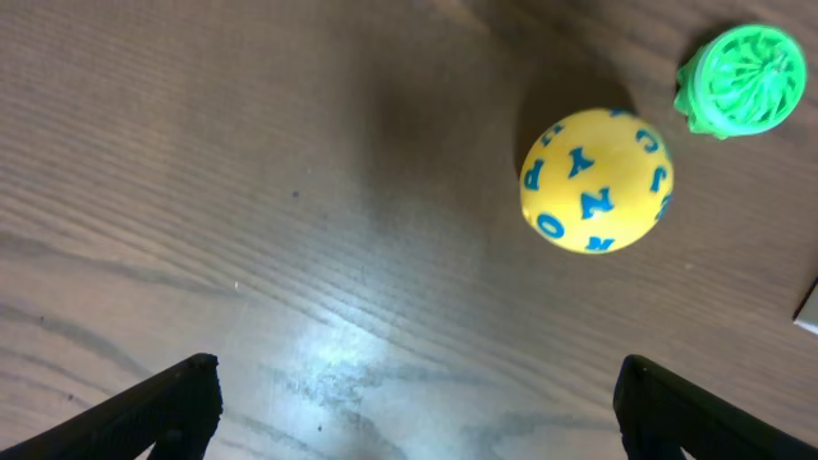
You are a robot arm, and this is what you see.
### A point further along the ray from the green ridged toy past the yellow letter ball lies on which side of the yellow letter ball, right or left?
left

### Counting pixel rows from the top of the image, which of the yellow letter ball or the green ridged toy has the higher row index?
the yellow letter ball

### A person stands opposite the camera, facing it. Is 'reach left from the yellow letter ball' the right advice for getting the green ridged toy?
yes

### If this photo were turned upside down, which would then appear higher in it: the yellow letter ball or the green ridged toy?
the yellow letter ball

